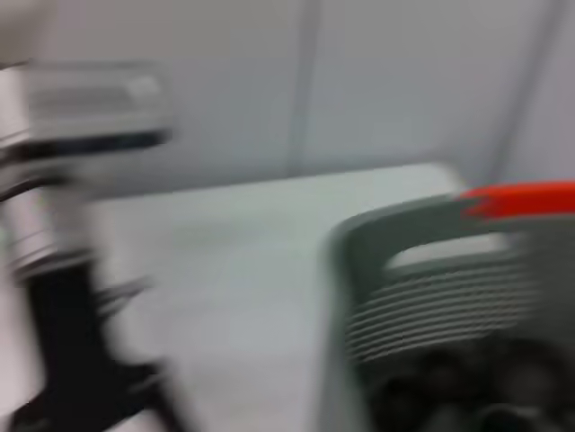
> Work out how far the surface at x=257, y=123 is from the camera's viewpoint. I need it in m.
Maybe 0.690 m.
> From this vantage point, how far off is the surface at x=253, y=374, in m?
I'd say 0.491 m.
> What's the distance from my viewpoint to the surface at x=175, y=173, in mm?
It's 718 mm away.
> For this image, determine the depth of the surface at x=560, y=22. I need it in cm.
Roughly 67.7 cm.
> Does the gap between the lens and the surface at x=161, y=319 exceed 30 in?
no
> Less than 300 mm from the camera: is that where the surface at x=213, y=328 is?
no
